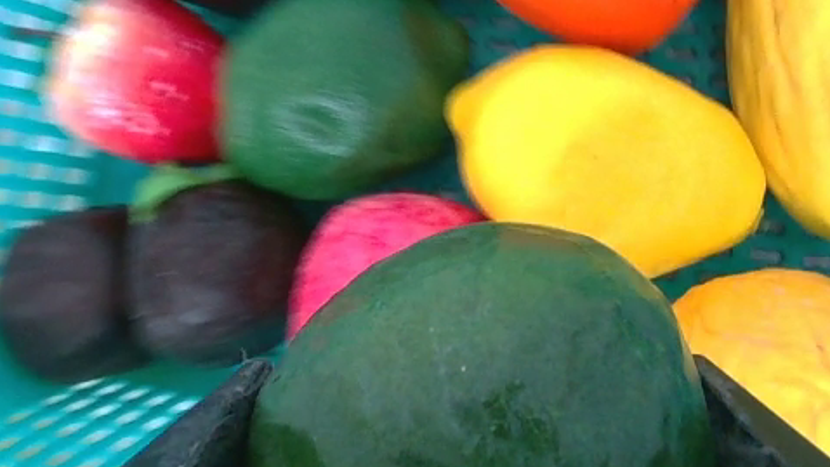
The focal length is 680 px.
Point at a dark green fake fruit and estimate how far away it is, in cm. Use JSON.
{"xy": [492, 401], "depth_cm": 6.6}
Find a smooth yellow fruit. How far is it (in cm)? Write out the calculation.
Pixel: (584, 141)
Endpoints: (449, 97), (760, 211)
Size in pixels = sqrt((760 - 449)^2 + (211 - 97)^2) = 331 px
Real size: about 8.9 cm
Depth = focal length * real size / size in pixels = 680 * 8.9 / 331 = 18.3 cm
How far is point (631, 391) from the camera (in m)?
0.07
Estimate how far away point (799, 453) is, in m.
0.07
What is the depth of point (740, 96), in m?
0.19
